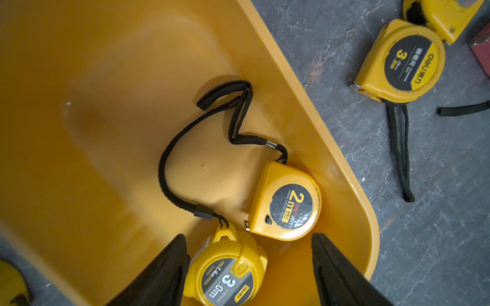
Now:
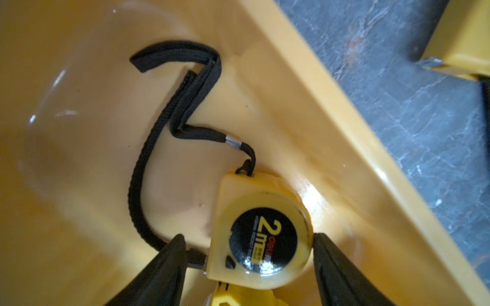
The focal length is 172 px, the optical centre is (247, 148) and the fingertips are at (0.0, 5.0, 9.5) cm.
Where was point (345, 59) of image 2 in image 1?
[309, 78]
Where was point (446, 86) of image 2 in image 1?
[367, 104]
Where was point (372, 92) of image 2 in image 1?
[325, 101]
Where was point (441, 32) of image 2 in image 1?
[362, 71]
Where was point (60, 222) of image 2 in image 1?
[89, 165]
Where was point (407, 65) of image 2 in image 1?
[345, 88]
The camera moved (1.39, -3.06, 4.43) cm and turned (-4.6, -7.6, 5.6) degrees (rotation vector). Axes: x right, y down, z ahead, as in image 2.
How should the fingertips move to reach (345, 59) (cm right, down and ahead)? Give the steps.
Match in image 1: (309, 78)
Lens distortion: small
With the camera's turn undone = (309, 78) rotated by (4.6, 7.6, -5.6) degrees = (331, 49)
Parallax in x = 331 - 345 = -14 px
Pixels from centre = 331 - 247 = 84 px
Depth = (focal length × move right - pixels from centre × move ahead) / parallax = (172 × 1.39 - 84 × 4.43) / (-14) = (239.08 - 372.12) / (-14) = -133.04 / (-14) = 9.5 cm
Right of the camera ≈ 5.4 cm
Down from the camera ≈ -4.6 cm
Offset = (right, down, depth) - fingertips = (5.4, -4.6, 9.5) - (0.0, 5.0, 9.5) = (5.4, -9.6, 0.0) cm
Is that point where the fingertips would close? no
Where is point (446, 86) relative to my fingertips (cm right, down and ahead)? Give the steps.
Match in image 1: (367, 104)
Lens distortion: small
With the camera's turn undone = (367, 104) rotated by (4.6, 7.6, -5.6) degrees = (402, 69)
Parallax in x = 402 - 446 = -44 px
Pixels from centre = 402 - 247 = 155 px
Depth = (focal length × move right - pixels from centre × move ahead) / parallax = (172 × 1.39 - 155 × 4.43) / (-44) = (239.08 - 686.65) / (-44) = -447.57 / (-44) = 10.2 cm
Right of the camera ≈ 11.9 cm
Down from the camera ≈ -3.5 cm
Offset = (right, down, depth) - fingertips = (11.9, -3.5, 10.2) - (0.0, 5.0, 9.5) = (11.9, -8.5, 0.7) cm
Is that point where the fingertips would close? no
